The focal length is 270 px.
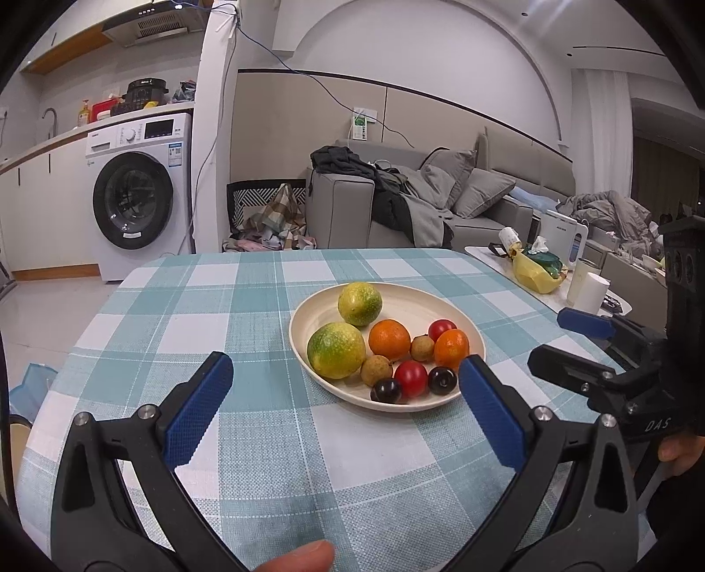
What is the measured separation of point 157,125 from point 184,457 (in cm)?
133.2

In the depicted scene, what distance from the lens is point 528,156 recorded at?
193.8 centimetres

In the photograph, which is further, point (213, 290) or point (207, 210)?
point (207, 210)

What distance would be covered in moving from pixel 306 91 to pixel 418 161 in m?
0.898

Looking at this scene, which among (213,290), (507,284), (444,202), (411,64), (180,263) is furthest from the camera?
(411,64)

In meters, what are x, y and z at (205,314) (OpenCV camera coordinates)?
(-0.166, 0.046, 0.294)

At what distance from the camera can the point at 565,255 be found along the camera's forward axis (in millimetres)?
721

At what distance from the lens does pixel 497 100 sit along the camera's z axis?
176.7 cm

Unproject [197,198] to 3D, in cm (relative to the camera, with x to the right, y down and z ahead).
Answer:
(-68.6, -36.5, 110.2)

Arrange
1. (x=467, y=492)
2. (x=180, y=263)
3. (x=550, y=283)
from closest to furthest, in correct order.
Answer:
1. (x=467, y=492)
2. (x=180, y=263)
3. (x=550, y=283)

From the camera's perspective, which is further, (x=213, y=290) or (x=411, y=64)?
(x=411, y=64)

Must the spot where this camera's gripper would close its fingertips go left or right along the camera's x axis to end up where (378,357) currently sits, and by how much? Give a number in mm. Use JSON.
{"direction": "right", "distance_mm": 28}

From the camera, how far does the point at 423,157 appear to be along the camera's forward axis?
1.722 metres

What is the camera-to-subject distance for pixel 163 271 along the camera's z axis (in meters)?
0.375

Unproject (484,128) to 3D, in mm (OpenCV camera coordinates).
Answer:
(1178, -1244, 1820)

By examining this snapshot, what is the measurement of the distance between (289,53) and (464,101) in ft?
4.565

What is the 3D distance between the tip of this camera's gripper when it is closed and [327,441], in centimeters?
9.4

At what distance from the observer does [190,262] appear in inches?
16.27

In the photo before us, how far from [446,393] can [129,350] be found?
0.314 metres

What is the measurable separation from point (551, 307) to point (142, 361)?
815mm

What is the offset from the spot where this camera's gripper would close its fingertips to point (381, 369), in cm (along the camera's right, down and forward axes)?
(3.0, 4.0, 7.6)

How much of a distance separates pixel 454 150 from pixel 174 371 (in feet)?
5.449

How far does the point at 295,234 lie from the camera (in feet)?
5.096

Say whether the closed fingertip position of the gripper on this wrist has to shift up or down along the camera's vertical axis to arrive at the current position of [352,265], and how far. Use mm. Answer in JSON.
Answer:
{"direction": "up", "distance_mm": 54}

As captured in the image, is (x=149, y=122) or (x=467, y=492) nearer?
(x=467, y=492)

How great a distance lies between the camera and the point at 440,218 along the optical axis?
1232mm

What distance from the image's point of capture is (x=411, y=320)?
31.2 cm
